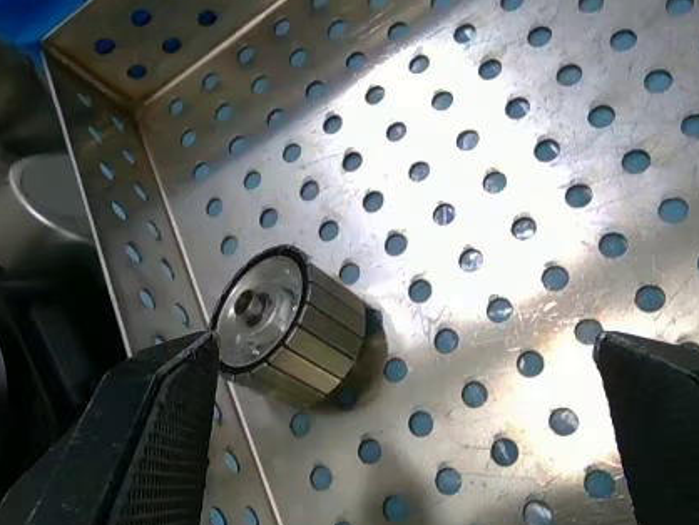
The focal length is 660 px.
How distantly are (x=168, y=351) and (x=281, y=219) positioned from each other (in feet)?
0.339

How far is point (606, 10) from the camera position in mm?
164

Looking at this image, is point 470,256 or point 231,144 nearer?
point 470,256

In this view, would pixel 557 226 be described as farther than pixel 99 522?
Yes

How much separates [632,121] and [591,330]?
5.0cm

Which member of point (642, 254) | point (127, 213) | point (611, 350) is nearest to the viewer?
point (611, 350)

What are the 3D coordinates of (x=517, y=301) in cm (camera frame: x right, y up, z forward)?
(3.8, -0.9, 15.2)

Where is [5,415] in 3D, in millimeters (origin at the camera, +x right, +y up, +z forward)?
(-130, -58, 241)

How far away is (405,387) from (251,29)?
13.1 centimetres

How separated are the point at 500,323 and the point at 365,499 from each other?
52mm

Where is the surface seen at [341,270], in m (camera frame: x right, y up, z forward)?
(-0.002, -0.002, 0.178)

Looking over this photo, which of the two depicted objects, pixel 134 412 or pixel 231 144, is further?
pixel 231 144

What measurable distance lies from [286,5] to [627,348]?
0.537ft

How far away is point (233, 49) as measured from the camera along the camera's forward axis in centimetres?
21.9

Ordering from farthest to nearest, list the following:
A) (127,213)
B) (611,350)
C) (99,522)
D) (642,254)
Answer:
(127,213) → (642,254) → (611,350) → (99,522)

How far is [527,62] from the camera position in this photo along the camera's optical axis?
0.557 ft

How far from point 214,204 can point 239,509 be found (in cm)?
9.3

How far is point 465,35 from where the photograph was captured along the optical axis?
0.181 metres

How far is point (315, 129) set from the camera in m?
0.194

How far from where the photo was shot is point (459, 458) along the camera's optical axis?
146 millimetres

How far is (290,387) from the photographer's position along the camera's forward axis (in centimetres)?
15.4

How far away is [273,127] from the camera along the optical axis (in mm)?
201

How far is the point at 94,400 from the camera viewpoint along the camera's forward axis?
7.5 centimetres
